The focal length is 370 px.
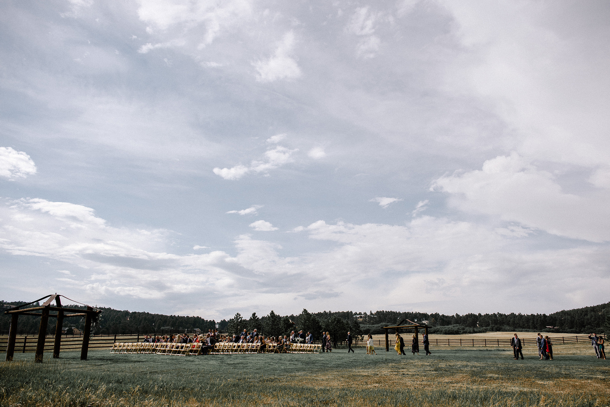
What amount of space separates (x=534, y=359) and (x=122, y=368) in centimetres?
2418

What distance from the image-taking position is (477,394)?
29.9 feet

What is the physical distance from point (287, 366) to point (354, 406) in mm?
9666

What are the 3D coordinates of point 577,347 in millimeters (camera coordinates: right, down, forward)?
(33590, 17802, 45469)

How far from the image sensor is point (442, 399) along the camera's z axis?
28.4ft

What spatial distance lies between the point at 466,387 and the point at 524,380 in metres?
3.44

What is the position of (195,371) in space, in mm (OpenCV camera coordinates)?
(-4261, 6502, 14281)

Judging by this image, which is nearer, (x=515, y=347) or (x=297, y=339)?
(x=515, y=347)

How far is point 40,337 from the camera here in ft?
55.4

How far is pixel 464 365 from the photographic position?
17.5 meters

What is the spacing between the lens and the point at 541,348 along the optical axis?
23172 mm

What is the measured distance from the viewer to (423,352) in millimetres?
32656

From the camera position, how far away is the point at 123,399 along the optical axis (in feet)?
25.0

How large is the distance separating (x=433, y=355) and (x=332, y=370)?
14.6 metres

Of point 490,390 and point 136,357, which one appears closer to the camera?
point 490,390

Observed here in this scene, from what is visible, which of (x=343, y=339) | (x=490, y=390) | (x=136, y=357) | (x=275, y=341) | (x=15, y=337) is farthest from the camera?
(x=343, y=339)

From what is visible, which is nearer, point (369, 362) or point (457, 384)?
point (457, 384)

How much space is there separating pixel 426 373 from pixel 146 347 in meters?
21.8

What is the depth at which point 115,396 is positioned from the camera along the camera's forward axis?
7.86 metres

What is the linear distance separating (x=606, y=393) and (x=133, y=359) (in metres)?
20.6

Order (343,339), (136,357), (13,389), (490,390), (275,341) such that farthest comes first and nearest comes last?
(343,339)
(275,341)
(136,357)
(490,390)
(13,389)

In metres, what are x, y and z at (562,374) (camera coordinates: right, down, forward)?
(10.19, 6.75, 14.56)

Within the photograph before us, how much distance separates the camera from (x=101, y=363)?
16.6m
